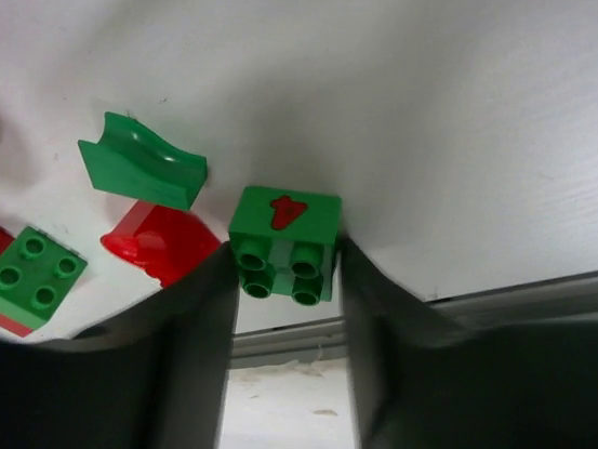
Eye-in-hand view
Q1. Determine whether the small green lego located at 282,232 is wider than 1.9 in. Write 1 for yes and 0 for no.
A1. 0

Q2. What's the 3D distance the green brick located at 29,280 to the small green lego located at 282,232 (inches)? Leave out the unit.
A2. 5.0

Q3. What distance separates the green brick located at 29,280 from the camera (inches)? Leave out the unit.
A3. 7.1

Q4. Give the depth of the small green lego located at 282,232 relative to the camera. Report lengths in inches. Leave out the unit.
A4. 4.9

